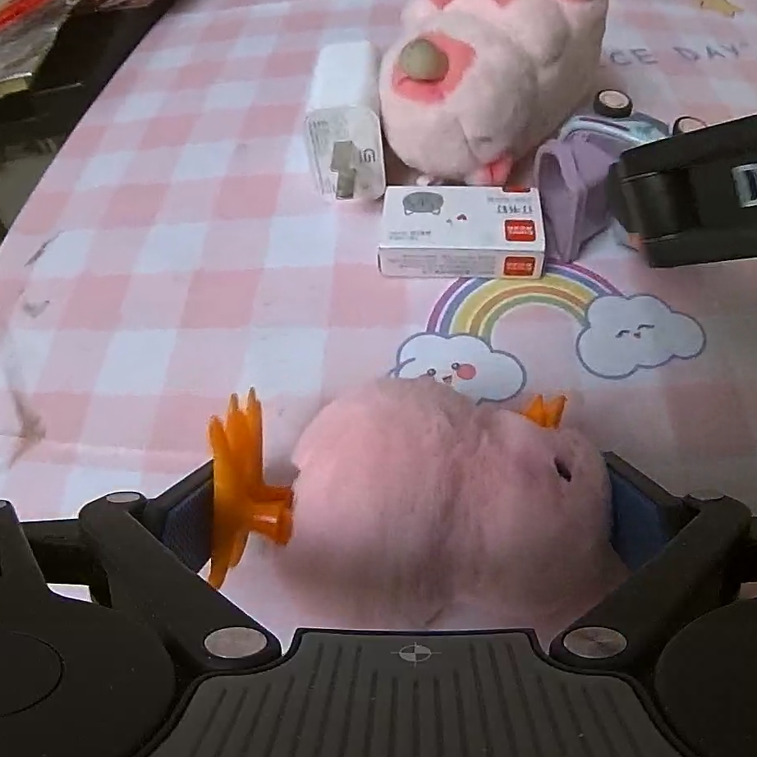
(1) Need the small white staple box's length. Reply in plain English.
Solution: Approximately 5.4 centimeters.
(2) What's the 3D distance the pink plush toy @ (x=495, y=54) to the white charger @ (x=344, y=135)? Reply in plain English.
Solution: Around 6.0 centimeters.
